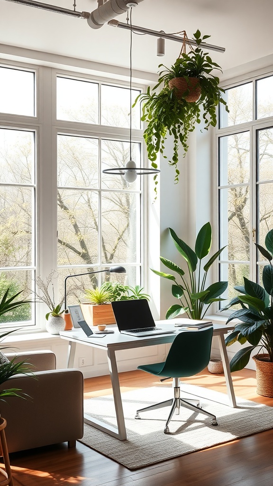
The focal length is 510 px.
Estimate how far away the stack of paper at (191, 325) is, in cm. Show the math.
Edge pixels: (174, 324), (212, 325)
Physical size ≈ 31.6 cm
Size in the image = sqrt((212 - 174)^2 + (325 - 324)^2) = 38 px
Depth = focal length * physical size / size in the image = 510 * 31.6 / 38 = 424.1 cm
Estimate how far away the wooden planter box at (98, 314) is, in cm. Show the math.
Edge pixels: (82, 314), (114, 314)
Physical size ≈ 31.9 cm
Size in the image = 114 - 82 = 32 px
Depth = focal length * physical size / size in the image = 510 * 31.9 / 32 = 508.4 cm
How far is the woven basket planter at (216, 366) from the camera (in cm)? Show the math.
Edge pixels: (207, 366), (223, 367)
Physical size ≈ 17.0 cm
Size in the image = sqrt((223 - 207)^2 + (367 - 366)^2) = 16 px
Depth = focal length * physical size / size in the image = 510 * 17.0 / 16 = 541.9 cm
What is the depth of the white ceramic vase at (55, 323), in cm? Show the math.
Edge pixels: (51, 314), (51, 334)
Physical size ≈ 20.2 cm
Size in the image = 334 - 314 = 20 px
Depth = focal length * physical size / size in the image = 510 * 20.2 / 20 = 515.1 cm
